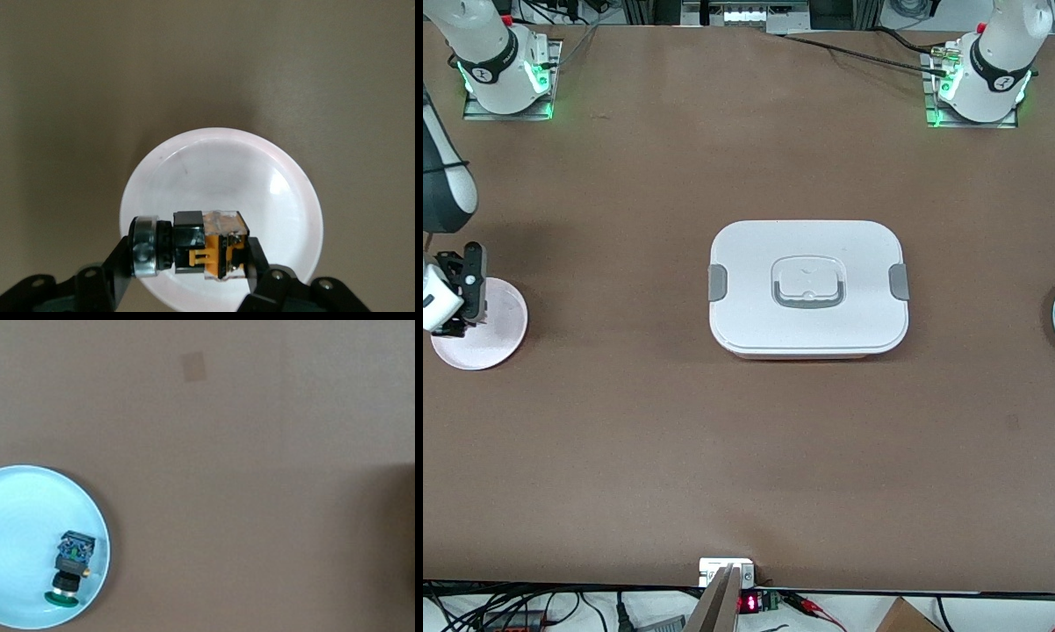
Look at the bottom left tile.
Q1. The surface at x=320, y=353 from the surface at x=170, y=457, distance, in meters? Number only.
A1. 0.194

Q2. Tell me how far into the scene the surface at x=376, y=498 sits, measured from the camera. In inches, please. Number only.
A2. 23.0

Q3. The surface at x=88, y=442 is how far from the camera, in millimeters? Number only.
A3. 570

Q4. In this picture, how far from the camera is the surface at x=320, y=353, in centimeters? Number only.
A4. 56.8

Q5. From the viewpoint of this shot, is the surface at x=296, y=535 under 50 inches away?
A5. Yes

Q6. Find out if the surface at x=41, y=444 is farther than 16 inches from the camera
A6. Yes

